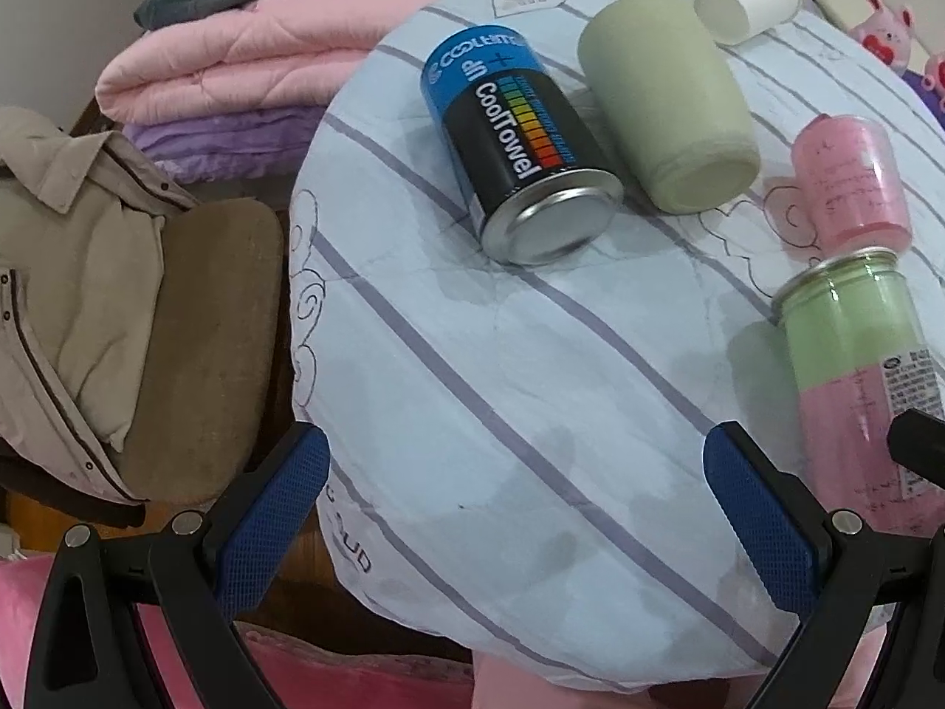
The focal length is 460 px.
Question: What's the depth of the striped cloth @ (517, 501) in this frame?
Answer: Maybe 0.163 m.

Question: Is the battery-print can @ (542, 190)'s width under 0.08 m? (yes/no)
Answer: Yes

Question: What distance separates the battery-print can @ (542, 190) from the striped cloth @ (517, 501)?
Answer: Roughly 0.117 m in a straight line.

